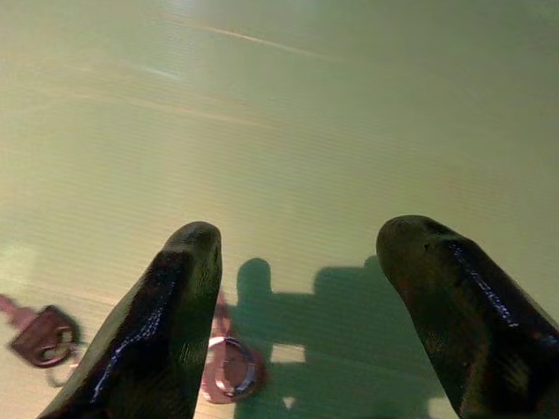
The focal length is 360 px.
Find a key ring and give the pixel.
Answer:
(228,368)

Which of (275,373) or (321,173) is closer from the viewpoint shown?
(275,373)

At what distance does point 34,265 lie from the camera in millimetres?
153

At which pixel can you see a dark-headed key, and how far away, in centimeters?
[36, 332], 14.0 centimeters

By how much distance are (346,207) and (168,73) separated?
0.13m

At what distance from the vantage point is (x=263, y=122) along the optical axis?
0.20 meters

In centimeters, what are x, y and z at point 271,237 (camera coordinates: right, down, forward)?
(-0.4, 1.3, 16.8)

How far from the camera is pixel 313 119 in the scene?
204mm

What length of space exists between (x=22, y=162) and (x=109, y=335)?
15.6 cm

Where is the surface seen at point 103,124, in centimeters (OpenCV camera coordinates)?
(-9.4, -4.5, 18.9)

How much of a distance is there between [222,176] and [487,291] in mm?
137

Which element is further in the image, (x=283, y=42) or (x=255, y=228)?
(x=283, y=42)

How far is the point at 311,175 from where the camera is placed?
7.32 inches

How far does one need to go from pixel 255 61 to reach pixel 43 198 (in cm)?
14.1

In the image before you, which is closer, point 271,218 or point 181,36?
point 271,218

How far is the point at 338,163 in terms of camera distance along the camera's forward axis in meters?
0.19

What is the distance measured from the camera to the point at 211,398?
0.14 m

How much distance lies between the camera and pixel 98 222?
16.4 cm

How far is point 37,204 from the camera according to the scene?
0.542 feet
